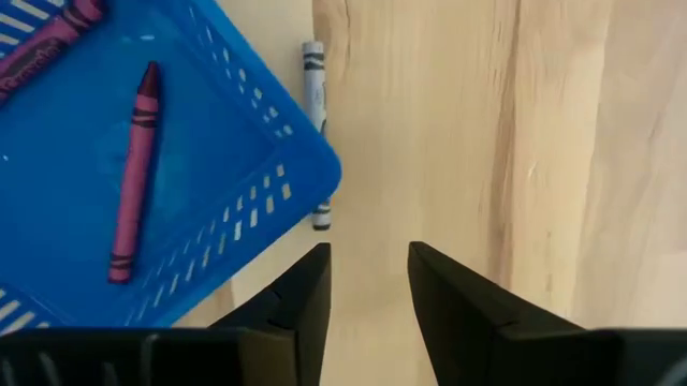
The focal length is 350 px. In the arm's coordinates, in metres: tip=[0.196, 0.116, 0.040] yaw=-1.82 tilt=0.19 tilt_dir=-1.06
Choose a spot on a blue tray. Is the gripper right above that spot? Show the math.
Blue tray: pixel (247, 171)
Where the gripper would land: (349, 209)
Offset right in the picture ≈ -0.044 m
Offset up in the picture ≈ 0.020 m
Picture right, in the arm's axes = (cos(yaw), sin(yaw)) = (cos(-1.82), sin(-1.82)) = (-0.247, -0.969)
Picture up, in the arm's axes = (-sin(yaw), cos(yaw)) = (0.969, -0.247)
Move = offset right × picture right + offset up × picture up = -0.044 × (-0.247, -0.969) + 0.020 × (0.969, -0.247) = (0.030, 0.038) m
Goal = tip + move = (0.196, 0.116) + (0.030, 0.038) = (0.226, 0.154) m
Distance to move = √(0.030² + 0.038²) = 0.048 m
Lined up (within 0.02 m)? 0.048 ≥ 0.02, so no
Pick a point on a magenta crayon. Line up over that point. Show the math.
Magenta crayon: pixel (144, 121)
Where the gripper would land: (349, 209)
Offset right in the picture ≈ -0.081 m
Offset up in the picture ≈ 0.040 m
Picture right, in the arm's axes = (cos(yaw), sin(yaw)) = (cos(-1.82), sin(-1.82)) = (-0.247, -0.969)
Picture up, in the arm's axes = (-sin(yaw), cos(yaw)) = (0.969, -0.247)
Move = offset right × picture right + offset up × picture up = -0.081 × (-0.247, -0.969) + 0.040 × (0.969, -0.247) = (0.059, 0.069) m
Goal = tip + move = (0.196, 0.116) + (0.059, 0.069) = (0.255, 0.185) m
Distance to move = √(0.059² + 0.069²) = 0.091 m
Lined up before the move (within 0.02 m)? 0.091 ≥ 0.02, so no
